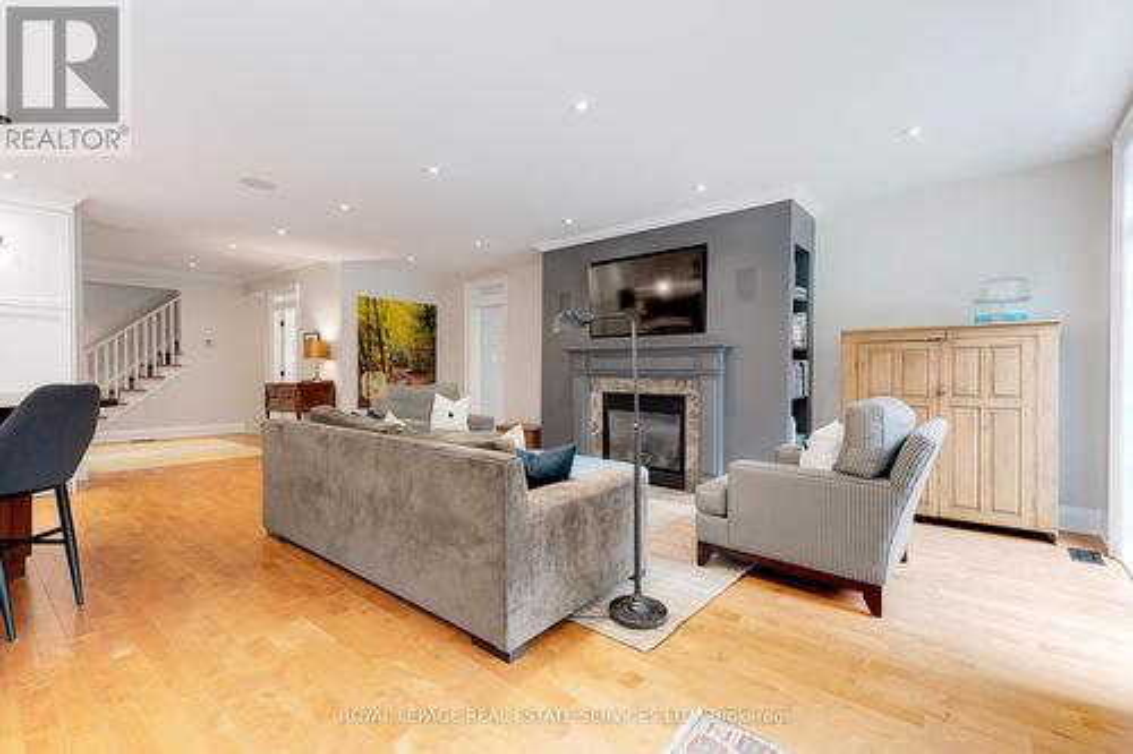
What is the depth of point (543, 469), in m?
2.193
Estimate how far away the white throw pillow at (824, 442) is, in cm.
257.6
